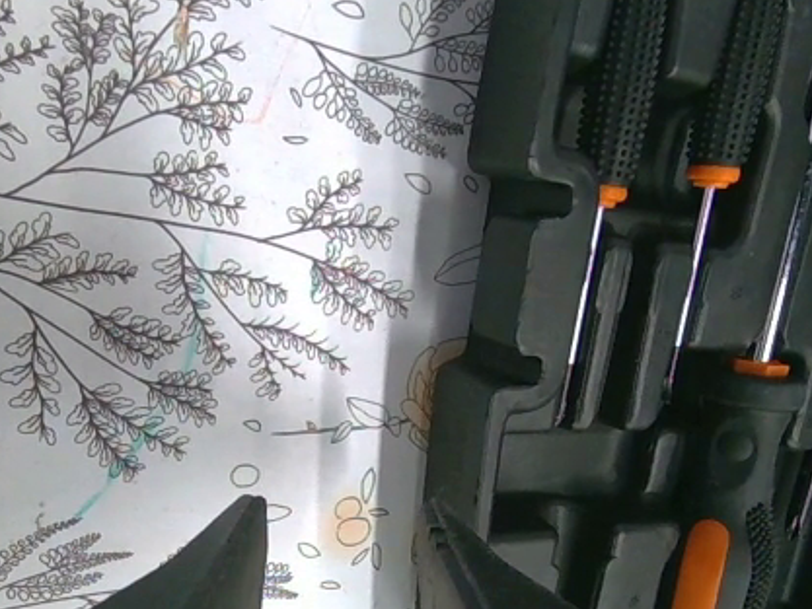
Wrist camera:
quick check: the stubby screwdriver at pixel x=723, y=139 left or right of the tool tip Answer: right
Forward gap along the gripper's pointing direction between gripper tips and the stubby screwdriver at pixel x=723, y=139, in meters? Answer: 0.066 m
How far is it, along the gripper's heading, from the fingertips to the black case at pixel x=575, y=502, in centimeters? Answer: 2.4 cm
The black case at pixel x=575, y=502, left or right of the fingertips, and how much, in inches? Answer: 2.3 in to the right
